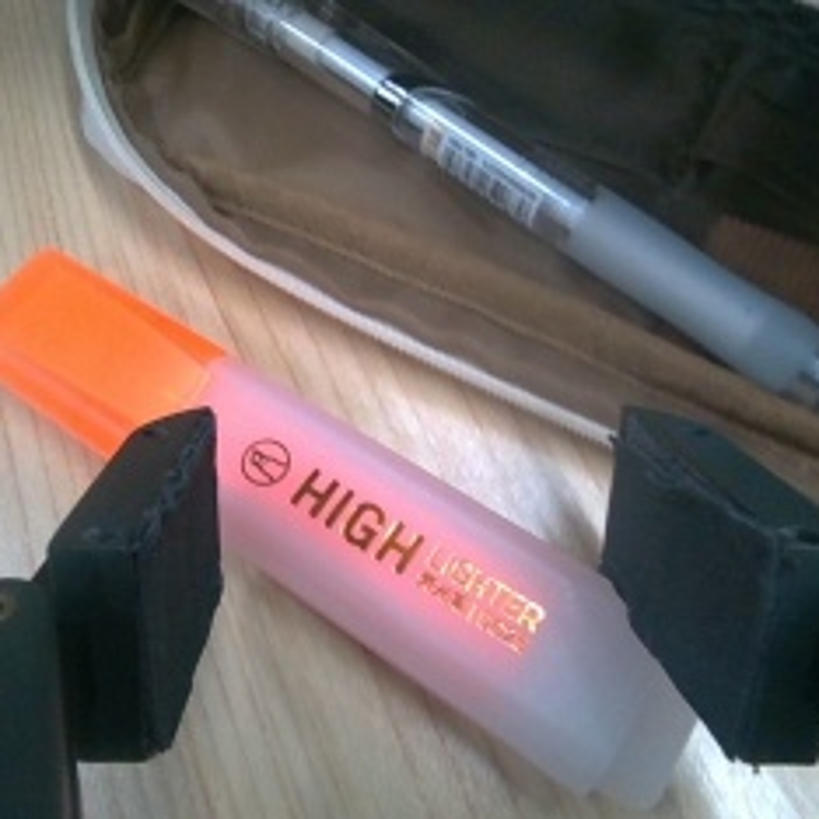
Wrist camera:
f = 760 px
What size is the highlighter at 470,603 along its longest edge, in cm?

12.1 centimeters

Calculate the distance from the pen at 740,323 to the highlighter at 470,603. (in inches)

2.4 inches

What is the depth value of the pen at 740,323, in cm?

11.8 centimeters

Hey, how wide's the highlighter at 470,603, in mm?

24 millimeters

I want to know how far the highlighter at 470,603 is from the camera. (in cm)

10.1 centimeters

